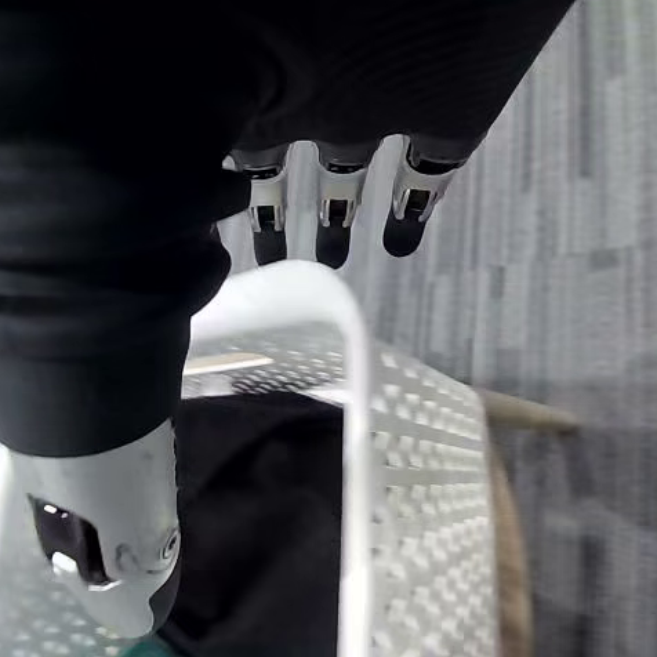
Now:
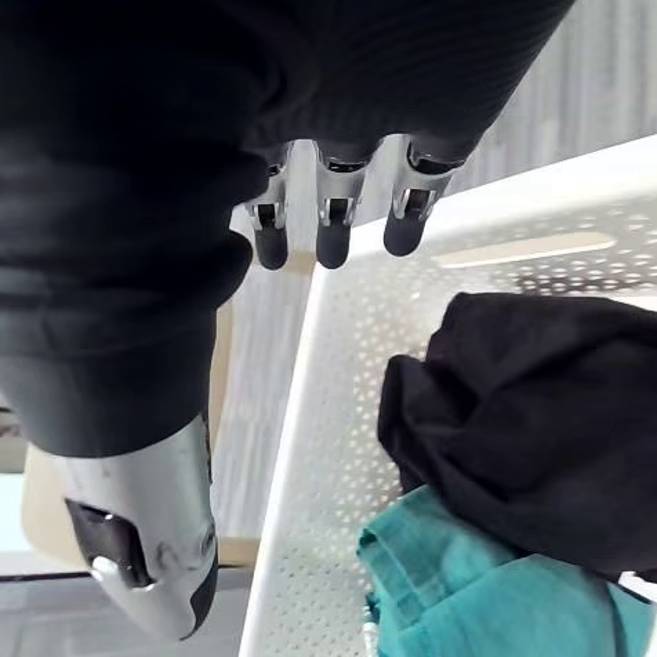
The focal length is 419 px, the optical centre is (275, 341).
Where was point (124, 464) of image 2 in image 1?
on the gripper
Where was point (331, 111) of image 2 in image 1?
on the gripper
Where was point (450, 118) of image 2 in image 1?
on the gripper
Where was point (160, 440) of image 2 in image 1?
on the gripper
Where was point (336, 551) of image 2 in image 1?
out of view
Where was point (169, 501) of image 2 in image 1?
on the gripper
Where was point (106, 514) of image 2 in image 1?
on the gripper
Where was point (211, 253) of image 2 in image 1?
on the gripper
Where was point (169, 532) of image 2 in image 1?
on the gripper
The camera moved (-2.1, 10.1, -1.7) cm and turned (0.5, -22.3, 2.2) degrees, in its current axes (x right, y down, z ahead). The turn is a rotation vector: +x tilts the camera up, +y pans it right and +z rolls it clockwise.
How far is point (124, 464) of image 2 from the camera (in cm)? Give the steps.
Match in image 1: it moves with the camera, so can't triangulate
Depth ≈ 6.4 cm
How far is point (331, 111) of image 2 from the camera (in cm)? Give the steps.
Match in image 1: it moves with the camera, so can't triangulate
Depth ≈ 7.2 cm
